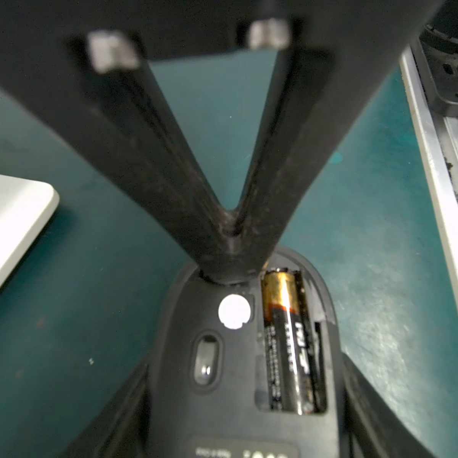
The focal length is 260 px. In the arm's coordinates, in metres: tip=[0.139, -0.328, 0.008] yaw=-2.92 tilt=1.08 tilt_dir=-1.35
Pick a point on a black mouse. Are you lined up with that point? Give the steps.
Black mouse: pixel (225, 357)
Where the gripper would land if it went straight down: (246, 367)
Gap right in the picture: about -0.006 m
Gap up in the picture: about -0.001 m
Picture right, in the arm's axes = (cos(yaw), sin(yaw)) = (cos(-2.92), sin(-2.92)) = (-0.976, -0.220)
Picture up, in the arm's axes = (-sin(yaw), cos(yaw)) = (0.220, -0.976)
Move = gap right * picture right + gap up * picture up = -0.006 * (-0.976, -0.220) + (-0.001) * (0.220, -0.976) = (0.006, 0.002) m
New position = tip + move = (0.139, -0.328) + (0.006, 0.002) = (0.145, -0.326) m
Length of the move = sqrt(0.006^2 + 0.002^2) = 0.006 m
Lined up (within 0.02 m)? 0.006 < 0.02, so yes
